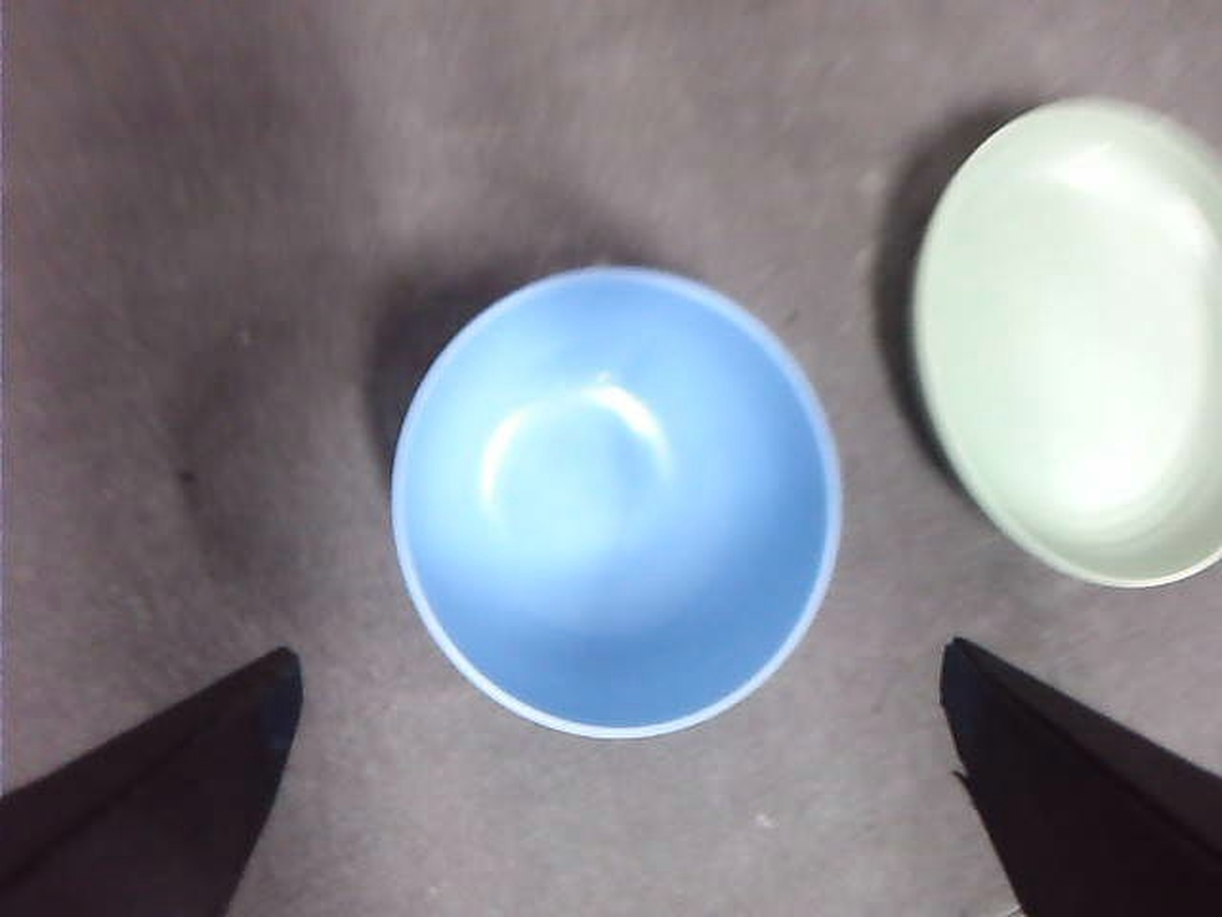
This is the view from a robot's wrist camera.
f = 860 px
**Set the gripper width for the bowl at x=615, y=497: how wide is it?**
0.138 m

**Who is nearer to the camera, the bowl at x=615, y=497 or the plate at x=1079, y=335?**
I'd say the bowl.

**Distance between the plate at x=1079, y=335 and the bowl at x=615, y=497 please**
I'd say 0.220 m.

